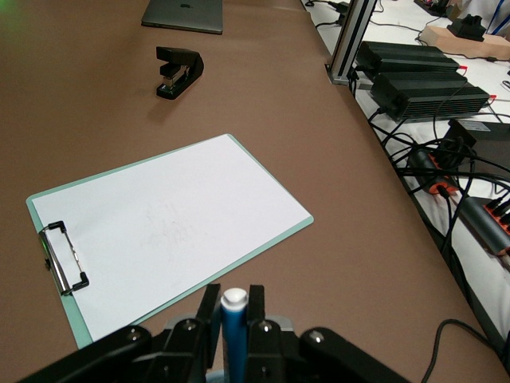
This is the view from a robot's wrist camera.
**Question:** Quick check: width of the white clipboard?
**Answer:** 31.0 cm

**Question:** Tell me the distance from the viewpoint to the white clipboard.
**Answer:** 38.8 cm

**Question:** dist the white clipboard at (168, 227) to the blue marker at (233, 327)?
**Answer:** 25.6 cm

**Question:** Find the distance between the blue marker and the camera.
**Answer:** 15.4 cm

